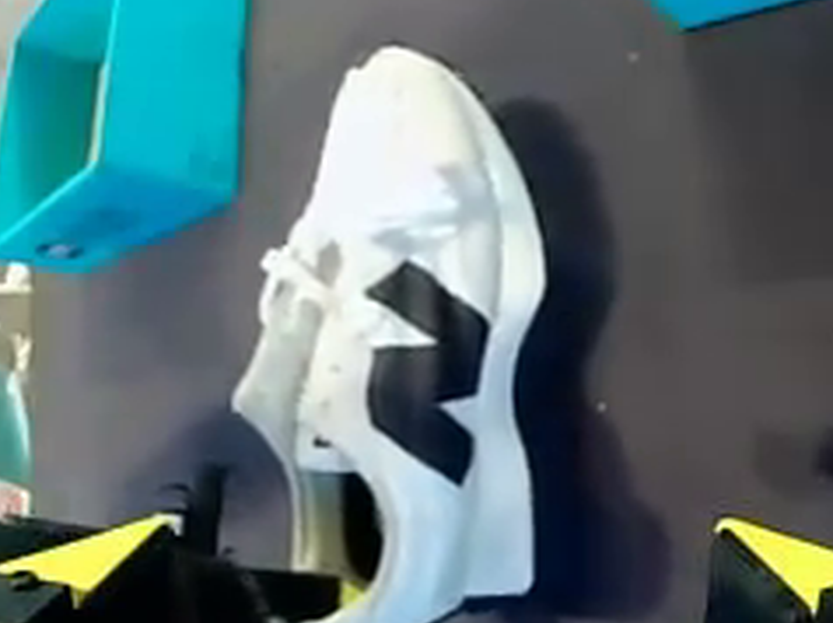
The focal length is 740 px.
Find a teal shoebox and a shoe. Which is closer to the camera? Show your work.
Teal shoebox: pixel (124, 96), depth ≈ 55.2 cm
Shoe: pixel (404, 288), depth ≈ 31.9 cm
Depths: 31.9 < 55.2
Answer: shoe
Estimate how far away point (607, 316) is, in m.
0.387
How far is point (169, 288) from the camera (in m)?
0.695
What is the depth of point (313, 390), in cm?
30.9
